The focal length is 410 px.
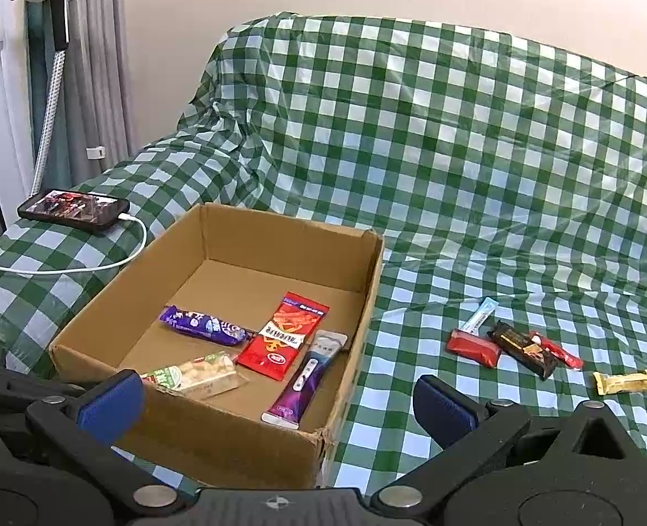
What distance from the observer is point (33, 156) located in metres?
0.889

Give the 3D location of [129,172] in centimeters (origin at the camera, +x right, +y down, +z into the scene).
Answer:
(-31.0, -15.0, 61.2)

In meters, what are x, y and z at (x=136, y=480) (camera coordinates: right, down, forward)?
(-0.030, 0.036, 0.057)

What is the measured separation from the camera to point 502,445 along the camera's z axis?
2.87 inches

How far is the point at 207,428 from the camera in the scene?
1.050 feet

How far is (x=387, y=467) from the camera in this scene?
0.402m

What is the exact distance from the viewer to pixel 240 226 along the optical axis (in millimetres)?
618

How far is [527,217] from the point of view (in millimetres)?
757

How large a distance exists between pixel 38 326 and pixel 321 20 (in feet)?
2.498

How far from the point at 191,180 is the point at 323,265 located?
0.888ft

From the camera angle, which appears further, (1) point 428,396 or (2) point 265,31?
(2) point 265,31

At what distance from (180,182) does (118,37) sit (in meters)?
0.688

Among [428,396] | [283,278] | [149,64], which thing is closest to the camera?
[428,396]

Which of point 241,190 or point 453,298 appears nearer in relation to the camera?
point 453,298

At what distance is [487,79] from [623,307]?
51.8 centimetres

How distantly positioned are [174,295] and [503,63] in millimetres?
736

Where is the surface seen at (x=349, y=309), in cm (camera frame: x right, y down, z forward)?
(3.7, 6.6, 59.0)

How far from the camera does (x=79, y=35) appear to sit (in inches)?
27.95

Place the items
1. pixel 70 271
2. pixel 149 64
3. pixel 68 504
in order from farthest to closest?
pixel 149 64 → pixel 70 271 → pixel 68 504

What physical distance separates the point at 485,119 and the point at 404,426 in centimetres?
59.1

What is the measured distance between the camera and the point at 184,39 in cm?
97.3

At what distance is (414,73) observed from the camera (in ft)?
2.450
